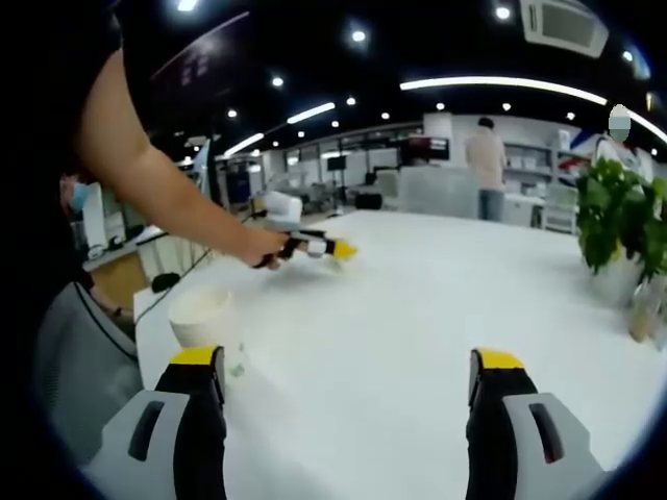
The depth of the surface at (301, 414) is 17.1 cm.
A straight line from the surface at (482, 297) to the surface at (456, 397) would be 22.1 cm long.
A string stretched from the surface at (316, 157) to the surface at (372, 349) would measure 611.1 cm.
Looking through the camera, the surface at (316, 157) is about 565.9 cm away.
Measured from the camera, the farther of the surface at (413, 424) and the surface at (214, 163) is the surface at (214, 163).
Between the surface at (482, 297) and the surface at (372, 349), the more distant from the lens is the surface at (482, 297).
